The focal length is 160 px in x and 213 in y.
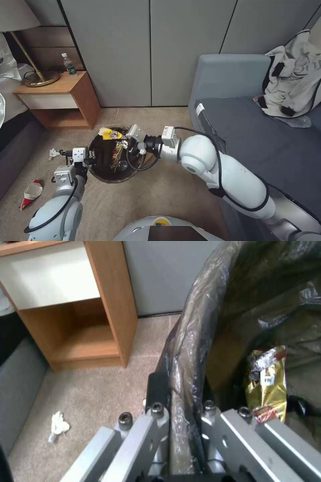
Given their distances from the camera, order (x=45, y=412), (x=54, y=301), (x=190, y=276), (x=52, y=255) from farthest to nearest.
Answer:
(x=190, y=276), (x=45, y=412), (x=54, y=301), (x=52, y=255)

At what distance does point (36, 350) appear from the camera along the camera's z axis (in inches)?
31.40

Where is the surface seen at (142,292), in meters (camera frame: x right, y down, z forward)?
(-0.100, -0.301, 0.930)

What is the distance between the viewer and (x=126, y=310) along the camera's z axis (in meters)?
0.82

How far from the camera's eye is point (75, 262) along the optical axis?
21.19 inches

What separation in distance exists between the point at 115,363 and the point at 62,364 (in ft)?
0.92

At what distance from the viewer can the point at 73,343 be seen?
869mm

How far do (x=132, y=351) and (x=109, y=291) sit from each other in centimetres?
26.9

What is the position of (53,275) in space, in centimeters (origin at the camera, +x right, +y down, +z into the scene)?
(-37.0, -23.0, 57.0)

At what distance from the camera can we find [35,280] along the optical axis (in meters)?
0.59

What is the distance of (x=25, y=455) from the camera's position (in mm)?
624

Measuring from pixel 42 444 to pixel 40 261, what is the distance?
505 mm

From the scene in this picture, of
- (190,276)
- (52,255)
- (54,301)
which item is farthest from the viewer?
(190,276)

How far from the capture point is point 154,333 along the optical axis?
905 mm

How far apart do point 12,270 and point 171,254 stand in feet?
2.09

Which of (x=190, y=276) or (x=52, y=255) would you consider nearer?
(x=52, y=255)

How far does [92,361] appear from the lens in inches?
32.12

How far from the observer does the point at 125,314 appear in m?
0.79

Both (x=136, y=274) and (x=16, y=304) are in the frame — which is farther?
(x=136, y=274)

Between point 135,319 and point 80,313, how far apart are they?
360mm

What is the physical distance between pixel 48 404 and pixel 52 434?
6.00 inches

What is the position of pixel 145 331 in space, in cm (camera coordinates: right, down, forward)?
(-8.1, -13.2, 92.4)

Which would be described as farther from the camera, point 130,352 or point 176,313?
point 176,313
